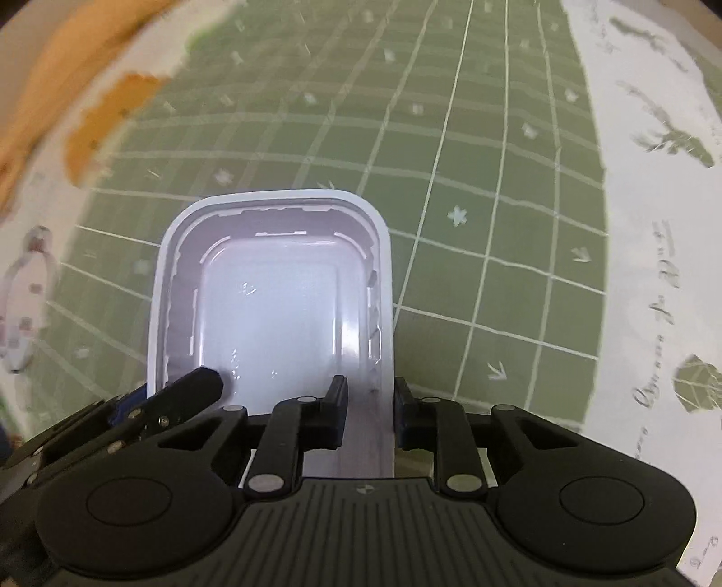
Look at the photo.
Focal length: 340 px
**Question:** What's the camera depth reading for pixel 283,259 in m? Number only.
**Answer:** 0.152

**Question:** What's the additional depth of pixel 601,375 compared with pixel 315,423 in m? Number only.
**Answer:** 0.106

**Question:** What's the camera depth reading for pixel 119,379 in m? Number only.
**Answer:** 0.229

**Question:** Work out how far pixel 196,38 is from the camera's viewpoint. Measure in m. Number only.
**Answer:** 0.350

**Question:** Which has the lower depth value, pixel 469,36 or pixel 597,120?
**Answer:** pixel 597,120

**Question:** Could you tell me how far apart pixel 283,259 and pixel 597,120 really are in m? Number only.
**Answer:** 0.333

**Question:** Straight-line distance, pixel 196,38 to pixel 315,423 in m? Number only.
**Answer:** 0.575

